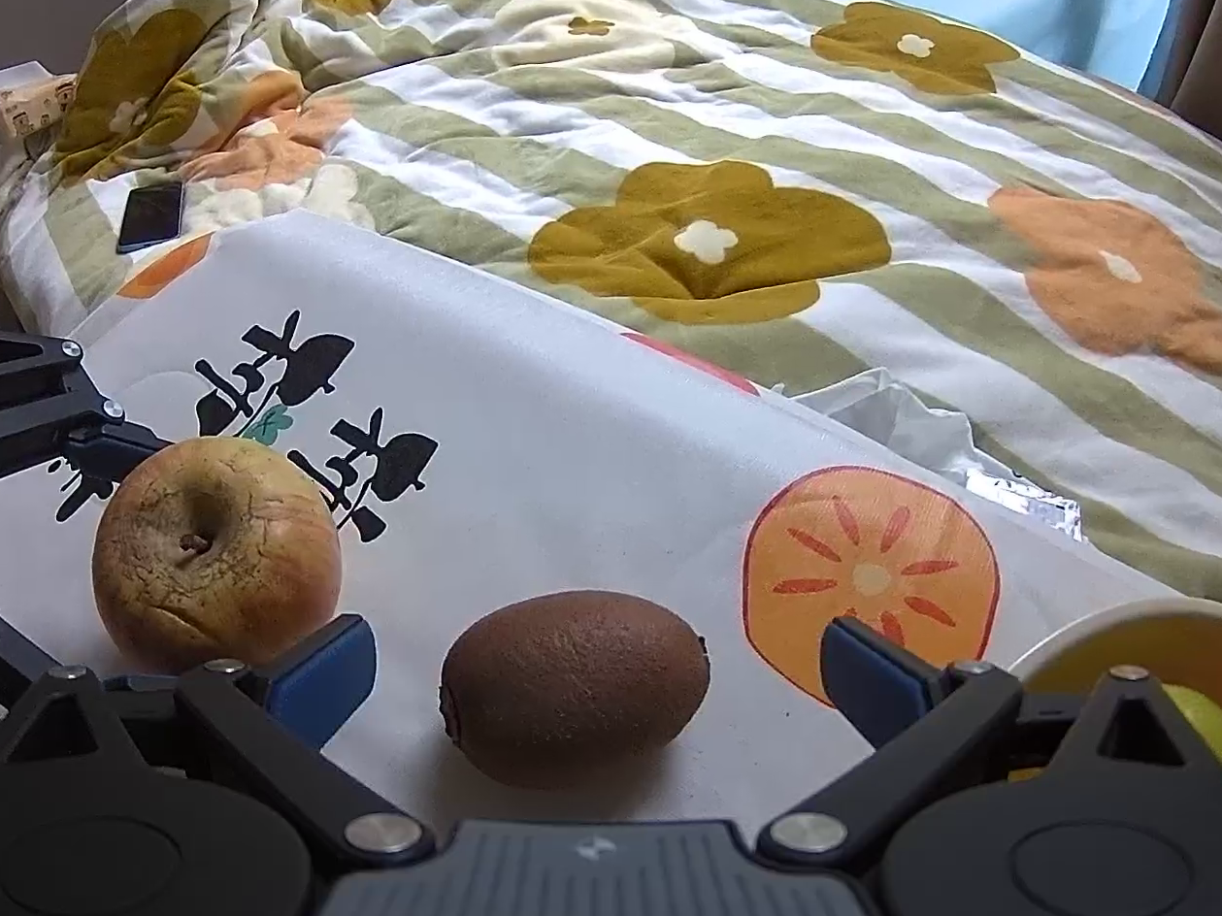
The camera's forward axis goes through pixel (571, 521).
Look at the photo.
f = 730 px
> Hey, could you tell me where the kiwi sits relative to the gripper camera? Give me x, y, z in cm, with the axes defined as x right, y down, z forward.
(-0.4, 5.5, 16.5)
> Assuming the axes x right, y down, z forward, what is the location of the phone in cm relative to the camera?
(-53.3, -28.5, 72.5)
